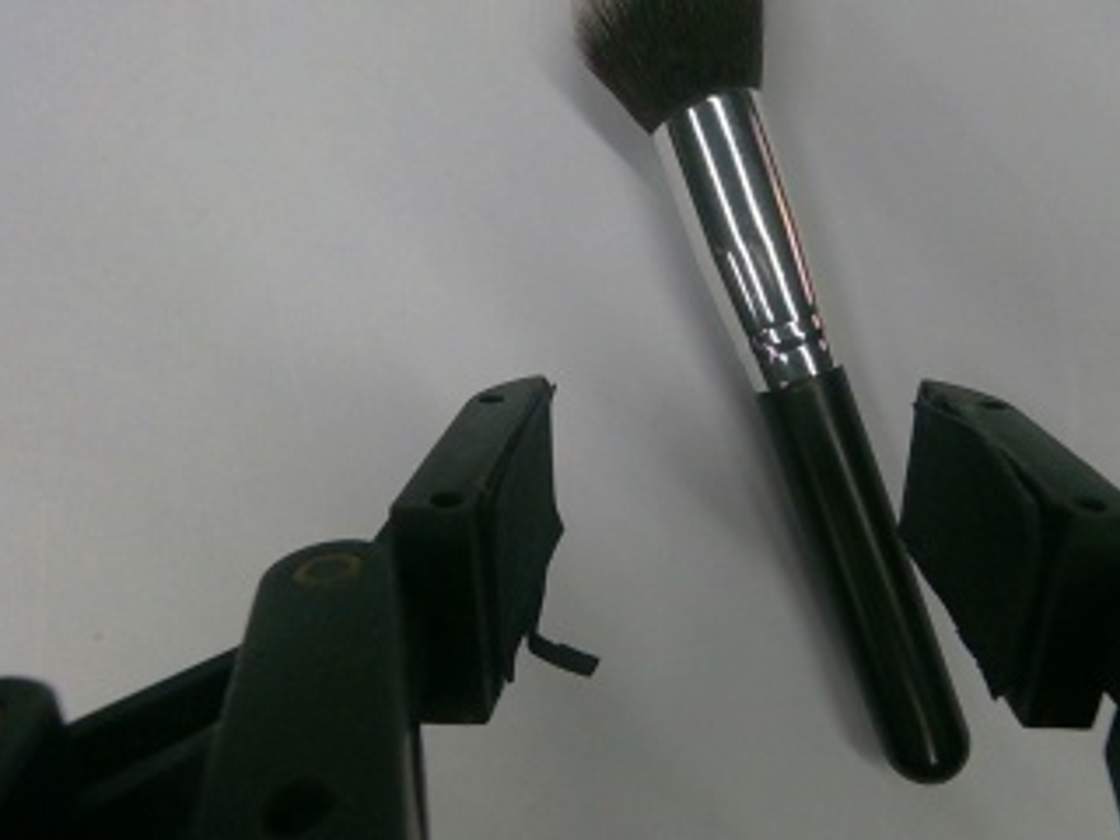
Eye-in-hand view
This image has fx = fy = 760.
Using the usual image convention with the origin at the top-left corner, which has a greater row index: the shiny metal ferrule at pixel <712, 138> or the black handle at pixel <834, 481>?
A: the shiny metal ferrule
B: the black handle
B: the black handle

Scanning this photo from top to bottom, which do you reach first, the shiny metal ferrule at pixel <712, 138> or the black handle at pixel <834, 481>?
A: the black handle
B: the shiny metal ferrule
B: the shiny metal ferrule

